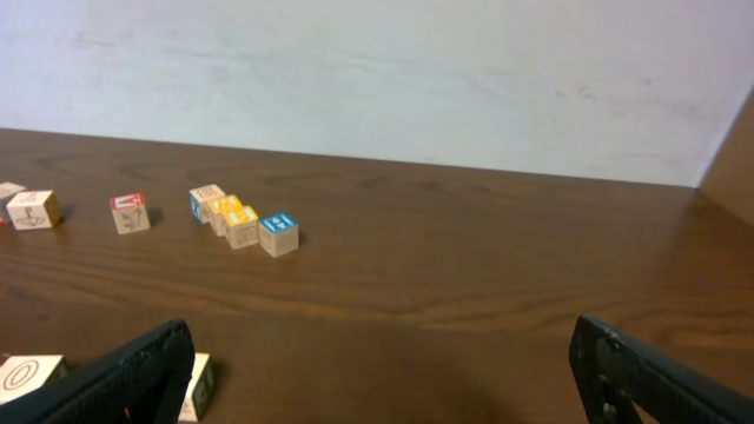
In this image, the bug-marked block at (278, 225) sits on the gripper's left.
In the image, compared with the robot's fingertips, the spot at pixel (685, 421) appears lower.
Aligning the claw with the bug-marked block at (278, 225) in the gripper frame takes 9.6 centimeters to the left and 10.0 centimeters down.
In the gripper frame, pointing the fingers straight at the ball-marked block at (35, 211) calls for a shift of 33.9 centimeters to the left and 8.7 centimeters down.
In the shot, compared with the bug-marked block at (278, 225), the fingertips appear lower.
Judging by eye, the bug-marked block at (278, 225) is 37.9 centimeters from the camera.
